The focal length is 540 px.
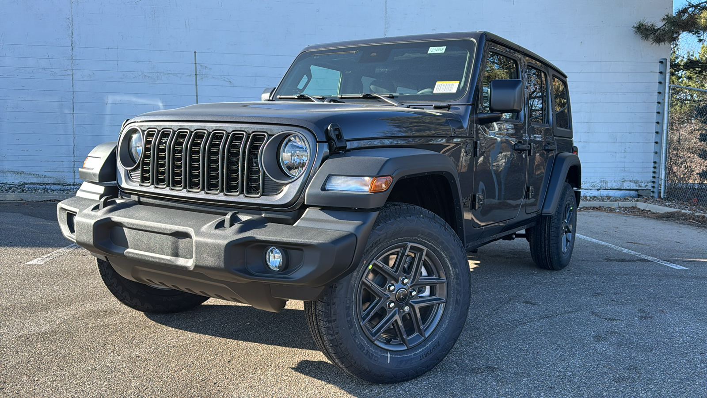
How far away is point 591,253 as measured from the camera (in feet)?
20.6

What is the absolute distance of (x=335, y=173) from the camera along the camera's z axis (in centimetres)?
238

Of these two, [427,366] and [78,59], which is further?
[78,59]

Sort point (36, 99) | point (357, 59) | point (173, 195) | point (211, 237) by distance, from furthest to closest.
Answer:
1. point (36, 99)
2. point (357, 59)
3. point (173, 195)
4. point (211, 237)

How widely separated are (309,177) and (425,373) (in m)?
1.21

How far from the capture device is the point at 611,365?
9.75 ft

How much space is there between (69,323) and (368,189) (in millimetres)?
2293

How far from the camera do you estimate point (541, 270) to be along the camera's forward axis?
5336 millimetres

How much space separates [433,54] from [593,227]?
227 inches

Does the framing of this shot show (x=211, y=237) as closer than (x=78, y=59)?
Yes

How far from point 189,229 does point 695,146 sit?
11.6 metres

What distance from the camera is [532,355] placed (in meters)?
3.10

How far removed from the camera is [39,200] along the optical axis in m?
9.41

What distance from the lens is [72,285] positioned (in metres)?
4.26

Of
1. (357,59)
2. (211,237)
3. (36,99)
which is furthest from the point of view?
(36,99)

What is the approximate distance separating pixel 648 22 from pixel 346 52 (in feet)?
32.2

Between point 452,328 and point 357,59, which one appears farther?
point 357,59

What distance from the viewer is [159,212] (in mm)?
2697

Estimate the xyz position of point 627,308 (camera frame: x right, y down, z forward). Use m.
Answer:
(2.05, 0.82, 4.07)

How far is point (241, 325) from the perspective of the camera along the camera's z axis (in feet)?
11.4

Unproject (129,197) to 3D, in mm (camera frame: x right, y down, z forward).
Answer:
(-1227, -6, 2979)

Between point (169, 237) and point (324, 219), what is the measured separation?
2.41 feet

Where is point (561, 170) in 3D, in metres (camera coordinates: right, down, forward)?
(1.89, -0.25, 4.93)
